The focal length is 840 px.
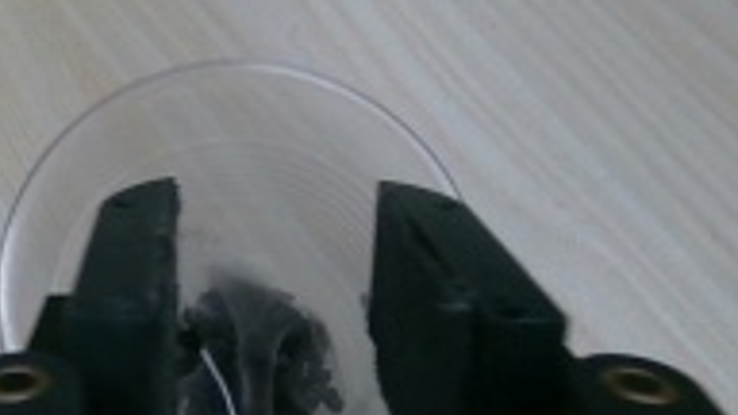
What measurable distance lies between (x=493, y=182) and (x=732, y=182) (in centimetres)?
6.5

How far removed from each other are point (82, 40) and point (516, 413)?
19.4cm

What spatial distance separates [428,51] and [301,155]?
0.050 meters

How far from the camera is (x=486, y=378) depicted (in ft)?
0.256

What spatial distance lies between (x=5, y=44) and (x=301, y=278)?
11.0 centimetres

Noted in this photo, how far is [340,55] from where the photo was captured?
24.4cm

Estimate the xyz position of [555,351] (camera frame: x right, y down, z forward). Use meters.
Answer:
(0.016, 0.013, 0.078)

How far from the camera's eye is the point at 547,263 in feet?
0.759

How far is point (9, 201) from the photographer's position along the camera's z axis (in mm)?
212

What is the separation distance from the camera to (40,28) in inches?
9.16

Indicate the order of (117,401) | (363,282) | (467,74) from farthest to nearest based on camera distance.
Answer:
1. (467,74)
2. (363,282)
3. (117,401)

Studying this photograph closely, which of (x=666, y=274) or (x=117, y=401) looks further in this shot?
(x=666, y=274)

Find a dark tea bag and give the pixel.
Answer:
(263,370)

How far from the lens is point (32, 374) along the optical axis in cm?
6.7

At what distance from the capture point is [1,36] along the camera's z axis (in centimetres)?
23.0

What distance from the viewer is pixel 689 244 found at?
24.0cm

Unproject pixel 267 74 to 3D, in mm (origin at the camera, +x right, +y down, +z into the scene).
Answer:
(-29, -38, 238)

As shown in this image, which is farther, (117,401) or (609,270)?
(609,270)
